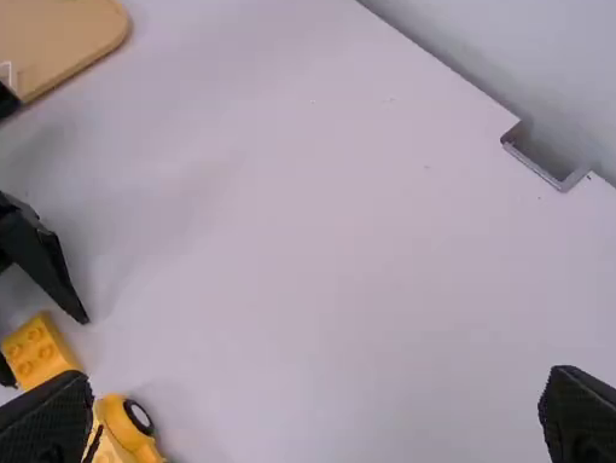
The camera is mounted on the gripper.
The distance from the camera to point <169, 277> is 14.0 inches.
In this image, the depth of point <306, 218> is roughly 14.3 inches.
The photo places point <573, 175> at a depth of 13.9 inches.
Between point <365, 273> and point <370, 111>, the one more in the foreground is point <365, 273>.
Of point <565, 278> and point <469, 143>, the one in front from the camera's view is point <565, 278>.
